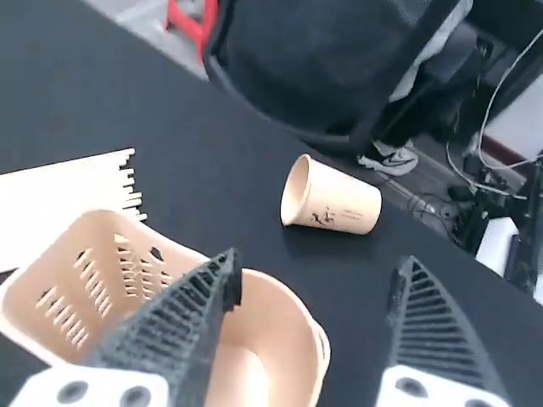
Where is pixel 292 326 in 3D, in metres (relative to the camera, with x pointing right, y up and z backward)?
(0.014, -0.070, -0.211)

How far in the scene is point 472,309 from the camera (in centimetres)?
40.3

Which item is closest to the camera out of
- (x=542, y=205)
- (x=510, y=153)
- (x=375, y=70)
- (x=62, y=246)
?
(x=62, y=246)

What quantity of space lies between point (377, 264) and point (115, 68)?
1.293ft

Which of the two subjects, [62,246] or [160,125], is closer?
[62,246]

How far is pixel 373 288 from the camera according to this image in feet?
1.293

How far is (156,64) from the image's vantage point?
1.652 feet

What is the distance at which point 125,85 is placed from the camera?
1.557 feet

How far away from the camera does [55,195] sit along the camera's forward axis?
37.8 cm

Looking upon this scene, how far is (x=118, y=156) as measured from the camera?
418mm

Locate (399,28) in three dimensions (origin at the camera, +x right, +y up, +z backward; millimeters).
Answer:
(224, 288, -655)

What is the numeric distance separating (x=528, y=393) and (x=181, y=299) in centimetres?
41.1

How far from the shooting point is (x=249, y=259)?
385 millimetres

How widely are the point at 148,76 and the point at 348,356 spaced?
39.7cm

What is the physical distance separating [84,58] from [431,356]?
0.524 metres

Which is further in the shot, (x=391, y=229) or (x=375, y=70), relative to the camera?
(x=375, y=70)

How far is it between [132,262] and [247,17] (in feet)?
2.214

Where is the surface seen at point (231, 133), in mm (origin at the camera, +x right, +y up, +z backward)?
(-43, 79, -467)

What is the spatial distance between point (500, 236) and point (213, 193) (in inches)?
42.08

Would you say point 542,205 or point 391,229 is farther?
point 542,205

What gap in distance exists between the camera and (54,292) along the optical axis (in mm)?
217

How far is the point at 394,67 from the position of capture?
71.4 centimetres

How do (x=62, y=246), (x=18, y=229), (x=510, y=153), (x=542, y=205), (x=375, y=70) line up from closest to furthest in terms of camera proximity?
(x=62, y=246)
(x=18, y=229)
(x=375, y=70)
(x=542, y=205)
(x=510, y=153)
